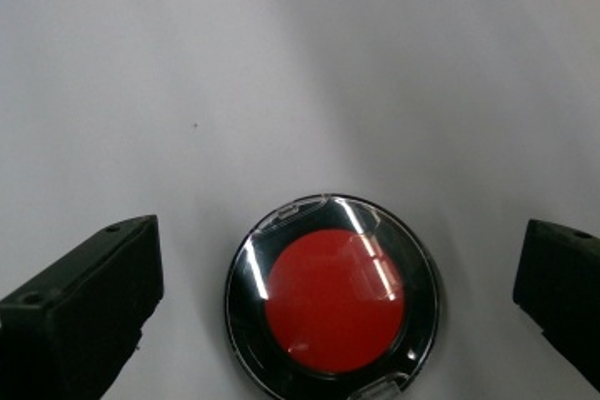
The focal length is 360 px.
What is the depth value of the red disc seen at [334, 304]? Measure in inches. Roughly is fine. about 4 in
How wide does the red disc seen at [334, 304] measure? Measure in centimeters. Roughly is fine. about 4 cm
